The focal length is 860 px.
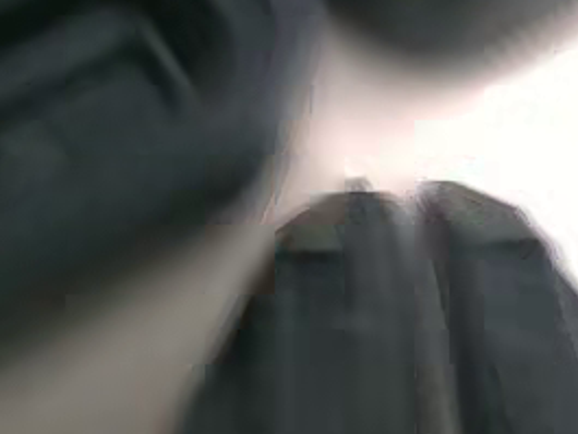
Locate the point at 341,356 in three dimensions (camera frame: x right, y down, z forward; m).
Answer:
(0.004, 0.011, 0.068)

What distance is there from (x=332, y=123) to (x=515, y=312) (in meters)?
0.042

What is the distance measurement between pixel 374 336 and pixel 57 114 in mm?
46

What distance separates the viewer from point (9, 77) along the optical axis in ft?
0.315

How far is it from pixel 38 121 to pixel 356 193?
0.036m

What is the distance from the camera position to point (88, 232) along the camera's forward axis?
0.243 ft

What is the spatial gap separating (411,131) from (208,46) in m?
0.031

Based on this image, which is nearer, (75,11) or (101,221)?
(101,221)

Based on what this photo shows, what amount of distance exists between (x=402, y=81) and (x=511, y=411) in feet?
0.174

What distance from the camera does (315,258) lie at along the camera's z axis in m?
0.079

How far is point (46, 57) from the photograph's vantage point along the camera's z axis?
0.317 ft

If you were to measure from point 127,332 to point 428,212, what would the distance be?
1.38 inches

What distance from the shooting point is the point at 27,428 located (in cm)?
8.7

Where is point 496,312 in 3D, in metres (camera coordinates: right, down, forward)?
(0.017, 0.008, 0.071)

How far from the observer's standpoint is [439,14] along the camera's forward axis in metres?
0.094

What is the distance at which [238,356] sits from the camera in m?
0.073

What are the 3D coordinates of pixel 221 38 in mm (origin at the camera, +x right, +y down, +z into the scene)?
(-7, -17, 82)

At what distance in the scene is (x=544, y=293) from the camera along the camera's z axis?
7.2 centimetres

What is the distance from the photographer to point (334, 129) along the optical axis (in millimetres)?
105
